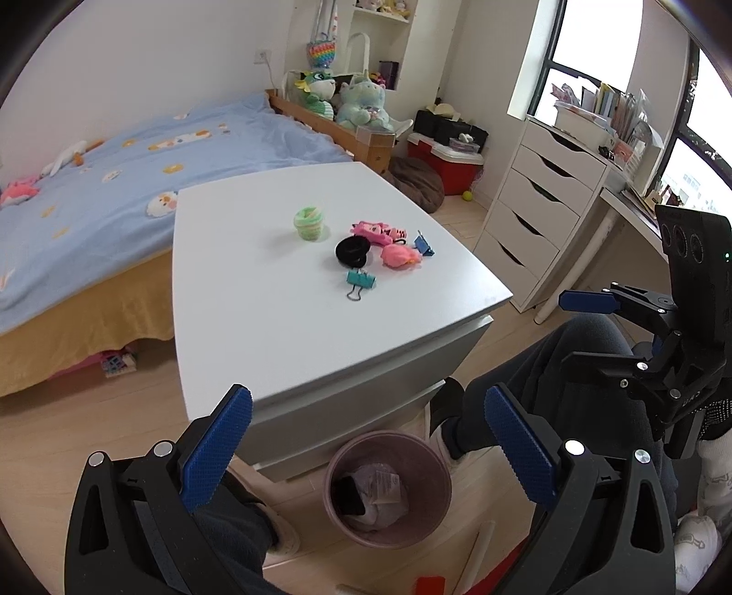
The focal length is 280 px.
Need the closer of the mauve trash bin at (388, 489) and the blue clip at (424, 245) to the camera.
=> the blue clip
Need the closer of the white table at (256, 293) and the green cup at (309, 223) to the camera.
=> the white table
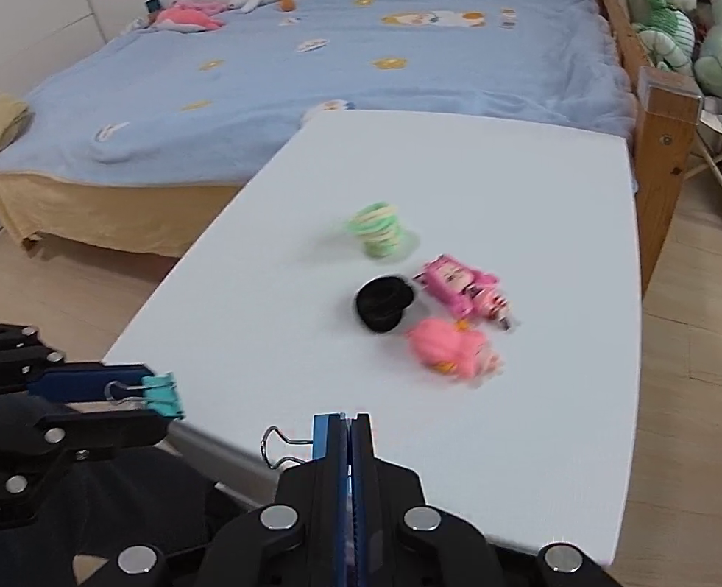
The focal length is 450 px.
Need the closer of the spot at (93, 390) and the spot at (399, 367) to the camera.
=> the spot at (93, 390)
Need the closer of the spot at (424, 48) and the spot at (144, 419) to the camera.
=> the spot at (144, 419)
